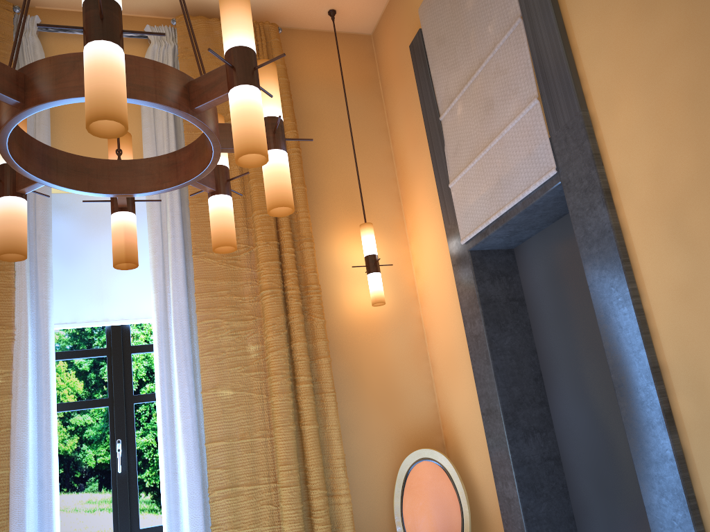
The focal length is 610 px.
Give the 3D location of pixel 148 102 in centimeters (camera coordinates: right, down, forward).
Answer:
(-54, -46, 161)

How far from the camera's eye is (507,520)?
316cm

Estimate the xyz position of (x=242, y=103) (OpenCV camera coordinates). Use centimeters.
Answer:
(-29, -45, 158)

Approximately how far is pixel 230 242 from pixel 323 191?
2.05 meters

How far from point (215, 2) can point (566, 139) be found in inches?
107

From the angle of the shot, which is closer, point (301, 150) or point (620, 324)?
point (620, 324)

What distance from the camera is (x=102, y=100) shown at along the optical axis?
1.32m

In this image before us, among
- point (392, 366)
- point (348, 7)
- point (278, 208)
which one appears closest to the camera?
point (278, 208)

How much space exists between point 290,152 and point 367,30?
4.44 feet

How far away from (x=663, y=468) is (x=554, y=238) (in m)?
1.31

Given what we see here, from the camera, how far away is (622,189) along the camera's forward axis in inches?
92.3

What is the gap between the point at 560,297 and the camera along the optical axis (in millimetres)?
3116

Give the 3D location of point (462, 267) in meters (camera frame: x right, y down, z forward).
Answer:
(0.60, -0.06, 3.47)

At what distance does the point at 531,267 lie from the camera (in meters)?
3.34

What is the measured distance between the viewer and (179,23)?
158 inches

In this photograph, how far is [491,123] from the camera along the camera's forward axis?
309 centimetres

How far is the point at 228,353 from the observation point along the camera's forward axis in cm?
349

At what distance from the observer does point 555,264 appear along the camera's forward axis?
3.15m

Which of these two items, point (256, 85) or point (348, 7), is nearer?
point (256, 85)

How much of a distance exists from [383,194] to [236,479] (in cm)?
210

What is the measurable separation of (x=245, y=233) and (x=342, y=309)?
30.8 inches

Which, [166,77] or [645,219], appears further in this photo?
[645,219]

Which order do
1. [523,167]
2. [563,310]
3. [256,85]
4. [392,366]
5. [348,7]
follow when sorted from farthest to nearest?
1. [348,7]
2. [392,366]
3. [563,310]
4. [523,167]
5. [256,85]
